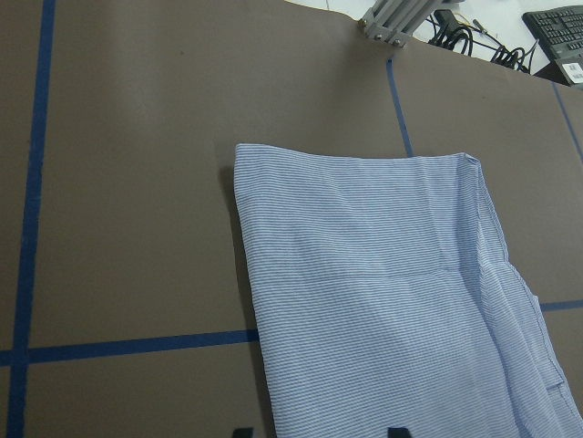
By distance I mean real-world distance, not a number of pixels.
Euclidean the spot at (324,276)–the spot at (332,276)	0.8 cm
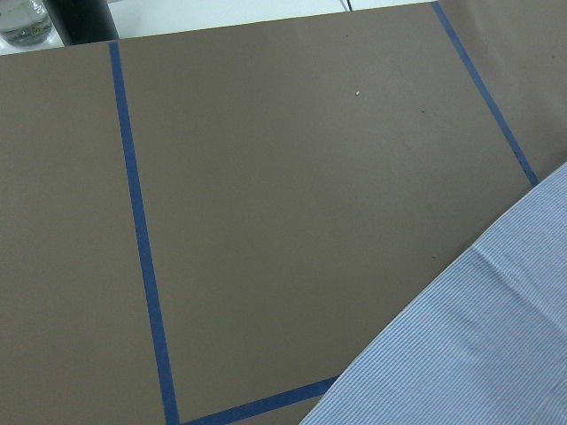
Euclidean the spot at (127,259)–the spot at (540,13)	59.6 cm
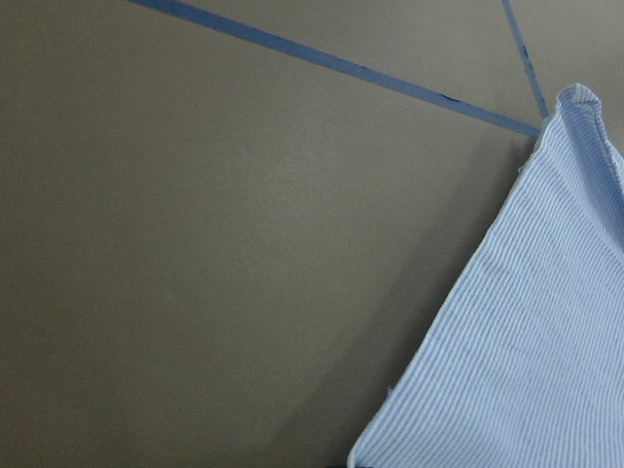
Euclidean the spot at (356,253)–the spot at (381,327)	3.5 cm
